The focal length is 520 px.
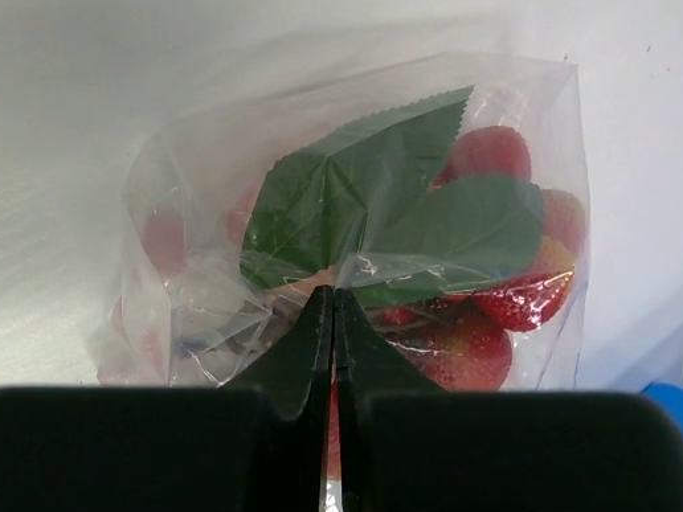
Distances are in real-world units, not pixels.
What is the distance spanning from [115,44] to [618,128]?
0.315 m

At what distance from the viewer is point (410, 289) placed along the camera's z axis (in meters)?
0.157

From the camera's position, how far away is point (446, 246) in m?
0.164

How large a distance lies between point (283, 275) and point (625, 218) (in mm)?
333

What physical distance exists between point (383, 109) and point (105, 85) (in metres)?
0.110

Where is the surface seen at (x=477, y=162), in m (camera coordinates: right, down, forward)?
(0.048, -0.033, 0.182)

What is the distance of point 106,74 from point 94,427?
146mm

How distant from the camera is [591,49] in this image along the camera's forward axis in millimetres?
290

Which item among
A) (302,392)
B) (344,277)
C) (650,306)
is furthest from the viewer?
(650,306)

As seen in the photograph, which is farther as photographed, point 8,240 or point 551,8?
point 551,8

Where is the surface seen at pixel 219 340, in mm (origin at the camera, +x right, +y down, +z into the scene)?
(-39, 27, 164)

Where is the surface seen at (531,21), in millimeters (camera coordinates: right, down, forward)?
(96, -118, 253)

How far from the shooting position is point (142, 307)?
17.9cm

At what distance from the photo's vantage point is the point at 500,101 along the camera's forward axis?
265 mm

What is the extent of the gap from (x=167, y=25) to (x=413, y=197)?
0.093 meters

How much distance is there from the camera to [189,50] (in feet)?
0.535

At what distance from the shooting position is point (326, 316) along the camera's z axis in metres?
0.120

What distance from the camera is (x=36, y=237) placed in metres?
0.156

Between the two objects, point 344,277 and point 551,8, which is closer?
point 344,277

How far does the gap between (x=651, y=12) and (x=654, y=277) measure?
0.243 metres

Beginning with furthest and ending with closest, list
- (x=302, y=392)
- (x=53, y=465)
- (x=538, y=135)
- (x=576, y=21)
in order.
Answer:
1. (x=538, y=135)
2. (x=576, y=21)
3. (x=302, y=392)
4. (x=53, y=465)

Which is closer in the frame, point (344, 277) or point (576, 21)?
point (344, 277)

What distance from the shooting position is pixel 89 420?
3.3 cm
